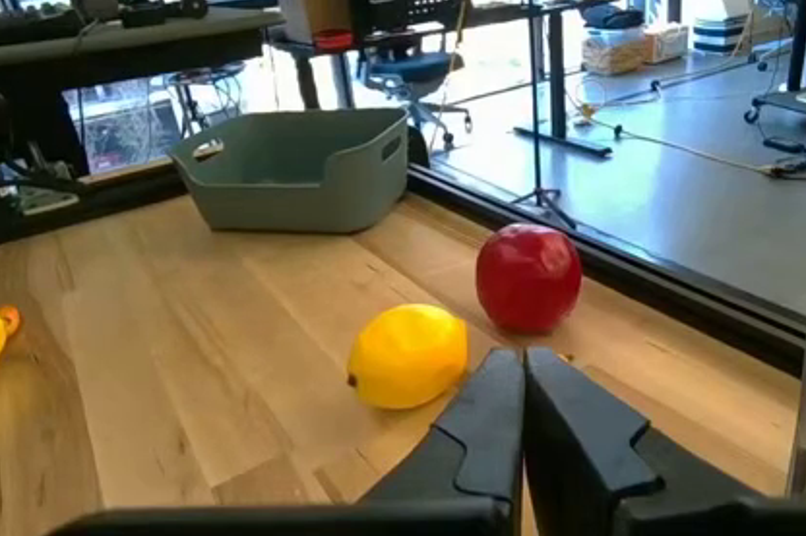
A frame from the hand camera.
Which thirds line would the red fruit near column 529, row 275 have to cross the centre of the frame to reach: left or right? -> Left.
If the camera pans right, does the red fruit near column 529, row 275 leave the frame later or earlier than whatever is at the centre right now? -> Later.
